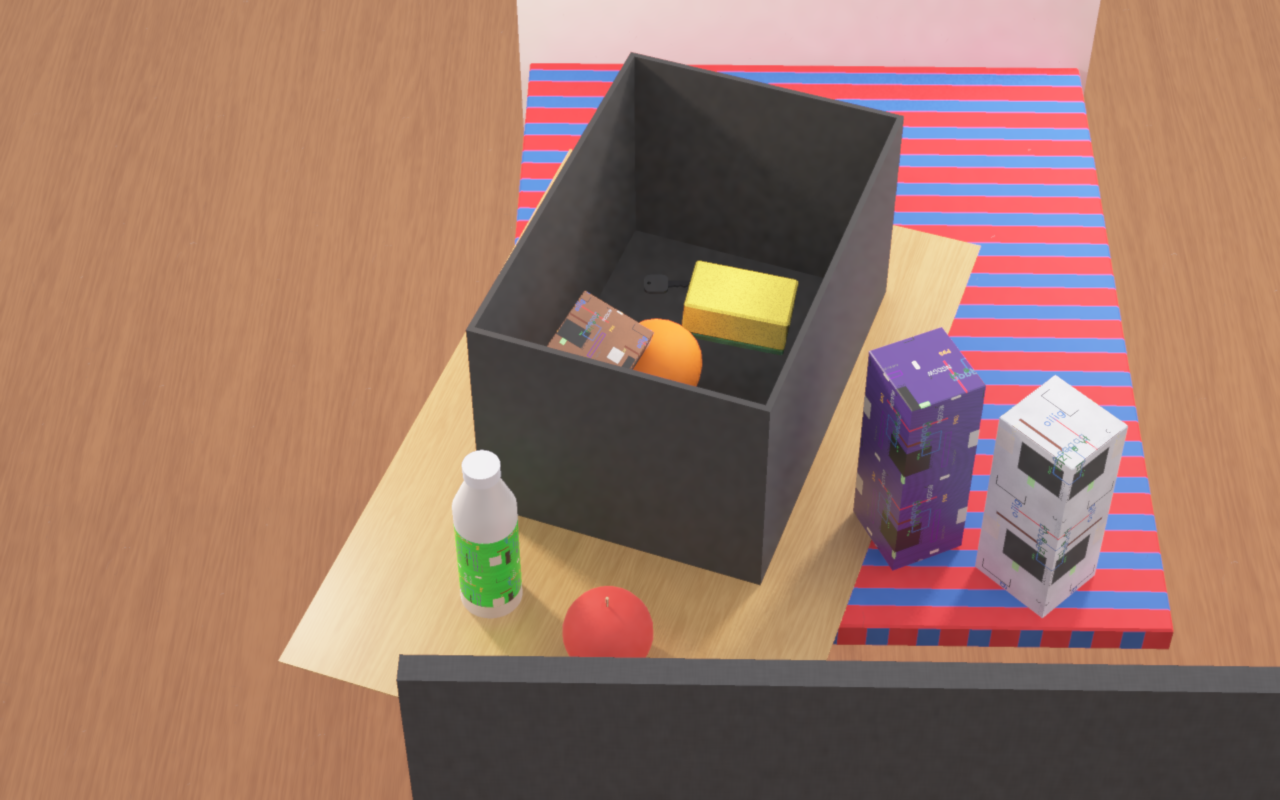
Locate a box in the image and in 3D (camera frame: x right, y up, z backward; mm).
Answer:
(917, 447), at (225, -38, -1874)

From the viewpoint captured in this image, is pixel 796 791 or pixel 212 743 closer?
pixel 796 791

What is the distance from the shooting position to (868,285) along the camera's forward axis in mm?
2108

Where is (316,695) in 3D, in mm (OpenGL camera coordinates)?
(-391, -357, -2798)

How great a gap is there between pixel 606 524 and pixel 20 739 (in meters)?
1.08

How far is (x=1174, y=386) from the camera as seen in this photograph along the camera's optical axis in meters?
3.14

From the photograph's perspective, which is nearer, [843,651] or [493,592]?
[493,592]

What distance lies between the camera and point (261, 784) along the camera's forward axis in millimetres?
2712

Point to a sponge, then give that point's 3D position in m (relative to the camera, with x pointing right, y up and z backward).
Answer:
(739, 307), at (0.087, 0.081, -2.024)

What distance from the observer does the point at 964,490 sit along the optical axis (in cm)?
194.6

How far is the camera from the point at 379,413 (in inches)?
122.45

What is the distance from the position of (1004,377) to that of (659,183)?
1.235 feet

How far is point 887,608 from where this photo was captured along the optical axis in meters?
1.96

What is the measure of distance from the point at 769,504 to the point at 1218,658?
1117 mm

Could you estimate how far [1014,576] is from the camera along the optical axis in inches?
76.85

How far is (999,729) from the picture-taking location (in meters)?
1.46

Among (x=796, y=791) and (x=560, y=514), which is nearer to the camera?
(x=796, y=791)

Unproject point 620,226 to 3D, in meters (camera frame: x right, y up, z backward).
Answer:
(-0.019, 0.166, -2.217)

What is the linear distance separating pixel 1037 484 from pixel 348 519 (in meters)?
1.33
